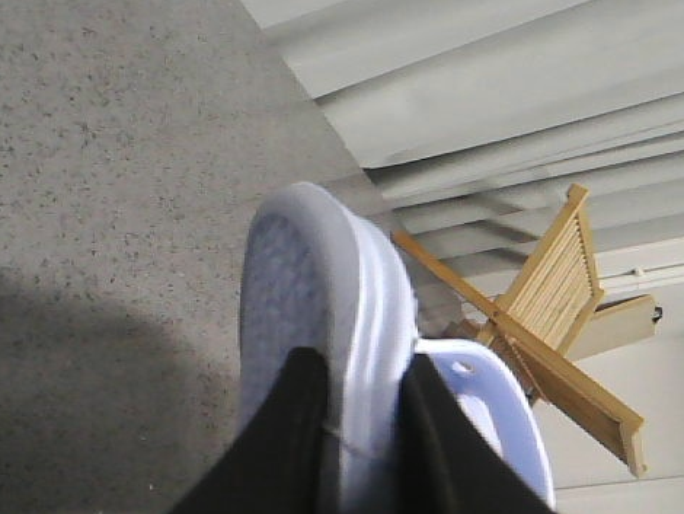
How far does the spot at (255,511) lie from the point of view of this shot?
Options: 2.9 in | 1.4 in
2.9 in

How far is the spot at (255,511) located from the spot at (173,131)?
Options: 8.9 in | 18.0 in
18.0 in

how far away is the spot at (540,91) from the camera in this shot
Options: 9.6 in | 5.3 in | 32.0 in | 17.5 in
32.0 in

distance camera the spot at (41,77)
Options: 6.0 in | 9.5 in | 23.6 in | 14.9 in
14.9 in

